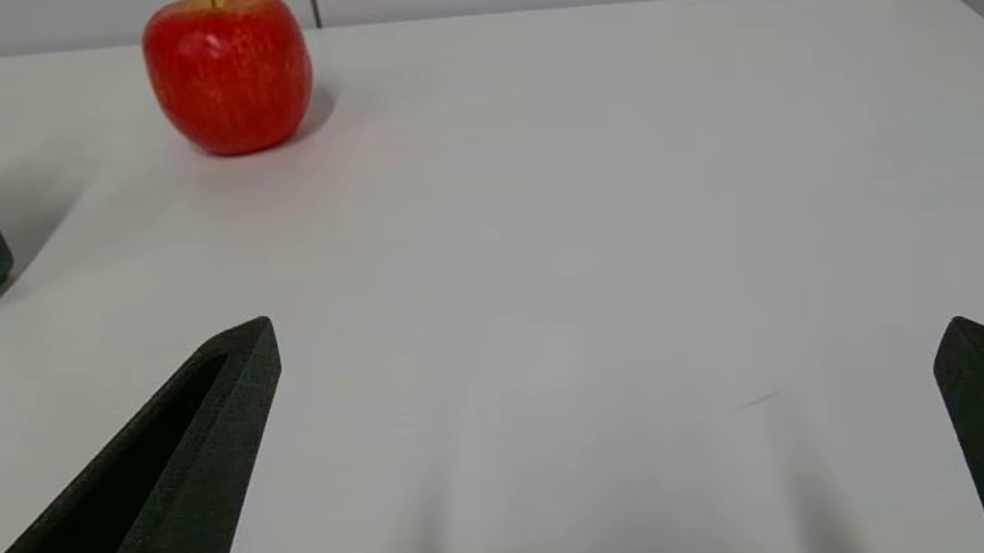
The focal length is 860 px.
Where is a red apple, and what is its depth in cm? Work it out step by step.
Pixel: (221, 41)
Edges: (153, 90), (308, 55)
Span in pixels = √((308 − 153)² + (90 − 55)²) = 159 px
Physical span ≈ 7.7 cm
Distance = focal length × physical span / span in pixels = 860 × 7.7 / 159 = 41.6 cm
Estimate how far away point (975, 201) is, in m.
0.362
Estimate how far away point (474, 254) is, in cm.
35.6
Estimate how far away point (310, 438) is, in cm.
27.3
